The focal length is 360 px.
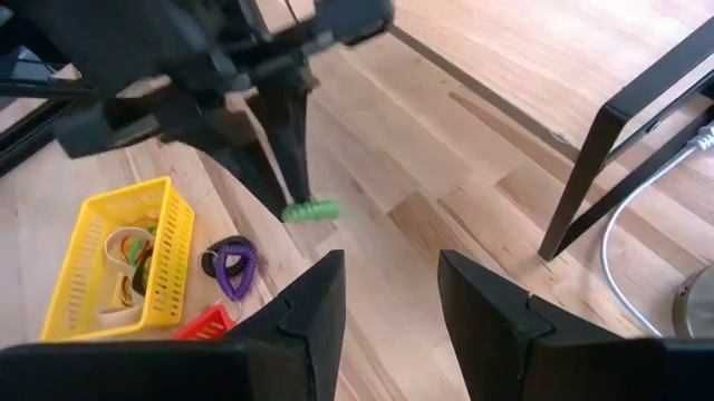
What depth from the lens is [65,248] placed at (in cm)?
44.8

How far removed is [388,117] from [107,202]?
0.321 meters

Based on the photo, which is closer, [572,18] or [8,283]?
[572,18]

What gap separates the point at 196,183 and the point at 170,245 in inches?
4.08

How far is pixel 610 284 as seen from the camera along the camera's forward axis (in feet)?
0.870

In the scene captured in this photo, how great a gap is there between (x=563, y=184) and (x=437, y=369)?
187 mm

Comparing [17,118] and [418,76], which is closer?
[418,76]

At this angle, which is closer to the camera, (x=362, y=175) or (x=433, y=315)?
(x=433, y=315)

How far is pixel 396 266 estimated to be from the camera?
32.1 centimetres

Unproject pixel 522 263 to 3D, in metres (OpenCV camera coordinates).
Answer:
(0.128, 0.051, 0.292)

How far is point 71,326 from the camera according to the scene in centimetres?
34.2

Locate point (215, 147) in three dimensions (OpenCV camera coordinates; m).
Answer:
(-0.078, -0.028, 0.190)

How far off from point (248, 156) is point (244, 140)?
0.035ft

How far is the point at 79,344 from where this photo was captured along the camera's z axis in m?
0.035

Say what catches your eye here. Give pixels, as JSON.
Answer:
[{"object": "purple coiled ring", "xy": [232, 265]}]

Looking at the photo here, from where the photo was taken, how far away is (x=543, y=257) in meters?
0.284

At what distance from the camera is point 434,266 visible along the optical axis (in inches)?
12.26

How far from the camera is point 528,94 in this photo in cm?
18.8
